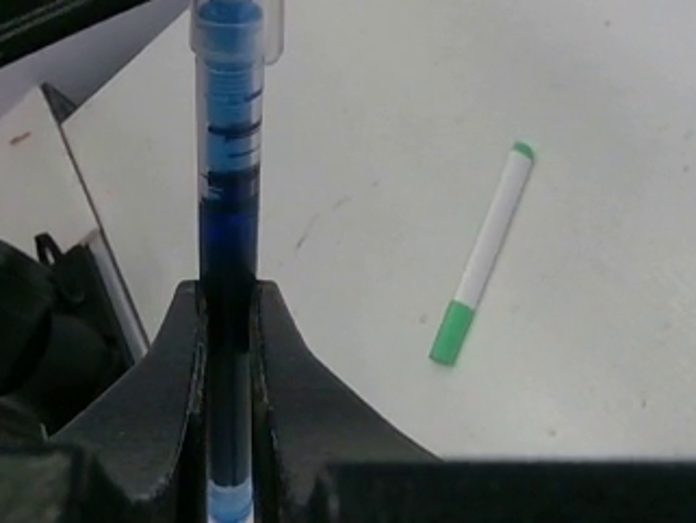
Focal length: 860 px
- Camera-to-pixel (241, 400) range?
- 14 cm.
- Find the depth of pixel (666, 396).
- 38 cm.
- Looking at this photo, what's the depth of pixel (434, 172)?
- 48 cm.
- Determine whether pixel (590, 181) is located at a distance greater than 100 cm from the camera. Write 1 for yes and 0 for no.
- 0
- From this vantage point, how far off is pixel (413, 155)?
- 49 cm.
